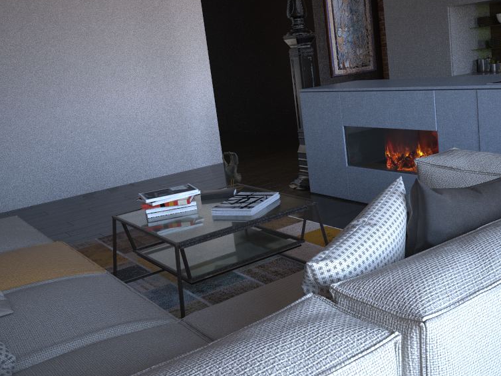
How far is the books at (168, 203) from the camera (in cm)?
302.7
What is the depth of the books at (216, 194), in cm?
322.7
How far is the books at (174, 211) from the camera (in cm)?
304.2
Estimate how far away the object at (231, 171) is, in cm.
333.3
